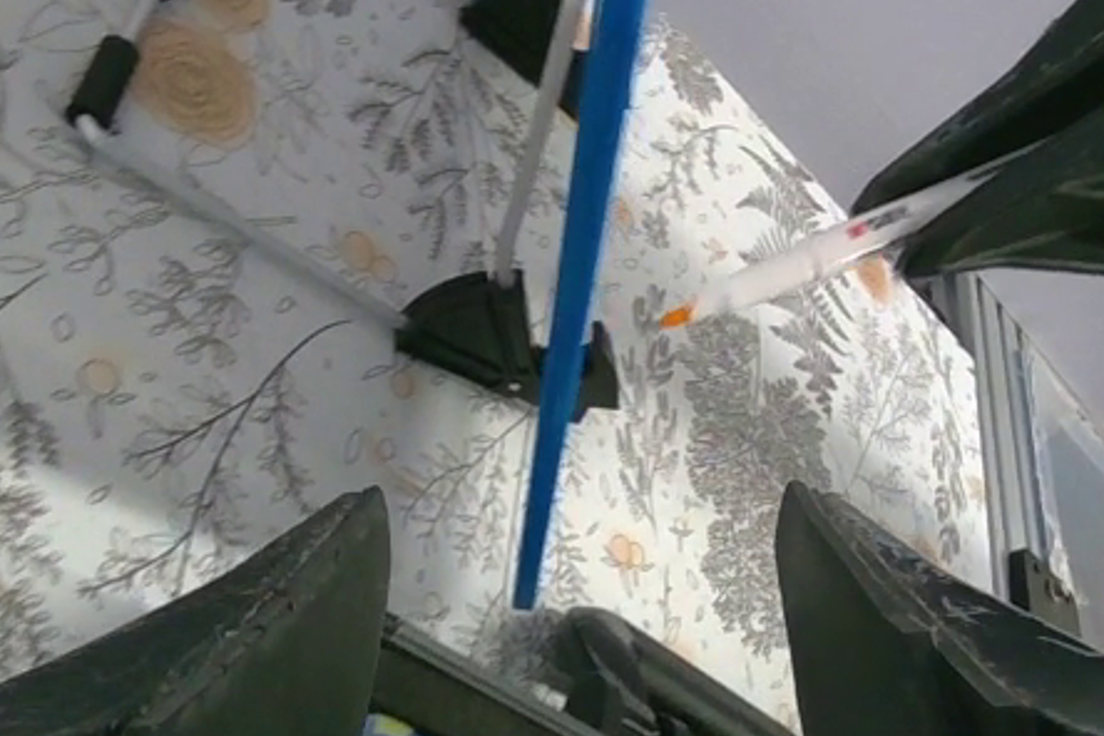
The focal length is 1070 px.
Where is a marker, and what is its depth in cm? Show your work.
Location: (844, 244)
Endpoints: (674, 327), (985, 177)
Size in pixels = sqrt((985 - 674)^2 + (327 - 177)^2) = 345 px
True size: about 7.8 cm
Depth = focal length * true size / size in pixels = 1070 * 7.8 / 345 = 24.2 cm
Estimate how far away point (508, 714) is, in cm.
23.3
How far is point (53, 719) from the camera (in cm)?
6.9
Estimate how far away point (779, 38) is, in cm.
59.9
